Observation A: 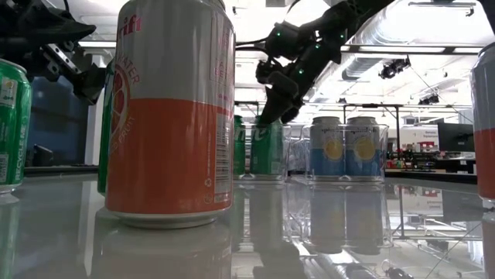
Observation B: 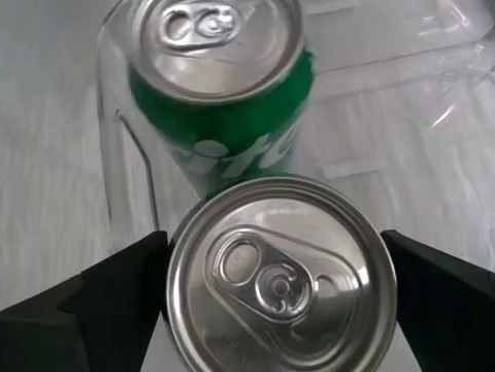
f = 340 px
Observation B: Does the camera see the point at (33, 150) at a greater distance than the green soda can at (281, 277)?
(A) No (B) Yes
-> B
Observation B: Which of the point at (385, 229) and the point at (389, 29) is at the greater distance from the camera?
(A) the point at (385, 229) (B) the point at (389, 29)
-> B
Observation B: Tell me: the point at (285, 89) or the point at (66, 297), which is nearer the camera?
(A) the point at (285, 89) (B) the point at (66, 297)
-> B
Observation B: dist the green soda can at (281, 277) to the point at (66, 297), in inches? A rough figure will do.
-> 2in.
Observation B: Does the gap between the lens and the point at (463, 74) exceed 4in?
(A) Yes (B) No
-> A
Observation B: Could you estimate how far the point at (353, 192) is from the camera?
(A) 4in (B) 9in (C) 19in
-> B
